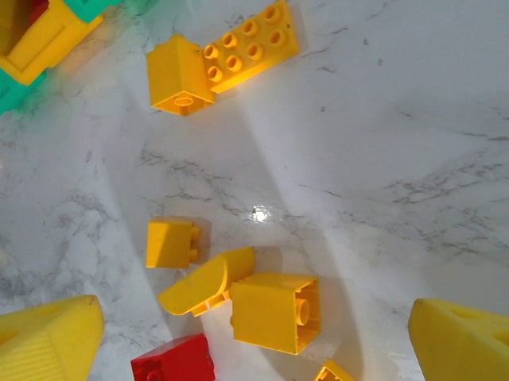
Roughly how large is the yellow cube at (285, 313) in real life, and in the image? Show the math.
Physical span ≈ 4.9 cm
Opposite edges: (232, 313), (320, 313)
Apparent span = 320 − 232 = 88 px
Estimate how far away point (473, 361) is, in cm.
6.8
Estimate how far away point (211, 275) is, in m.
0.179
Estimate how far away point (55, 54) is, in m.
0.289
